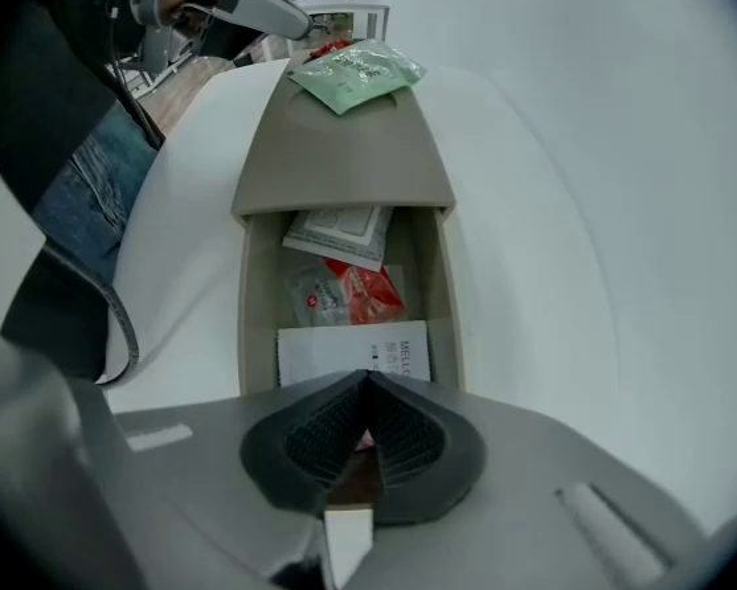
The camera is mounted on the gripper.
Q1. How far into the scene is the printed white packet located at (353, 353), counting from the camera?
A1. 12.9 cm

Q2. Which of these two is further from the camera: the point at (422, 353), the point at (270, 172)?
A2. the point at (422, 353)

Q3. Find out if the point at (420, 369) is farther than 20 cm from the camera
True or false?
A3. false

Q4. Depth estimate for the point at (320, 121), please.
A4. 10.1 cm

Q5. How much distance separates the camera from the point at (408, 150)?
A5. 10.0 cm

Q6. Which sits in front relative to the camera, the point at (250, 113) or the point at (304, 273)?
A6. the point at (304, 273)

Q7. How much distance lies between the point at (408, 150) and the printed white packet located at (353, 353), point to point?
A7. 13.2 cm

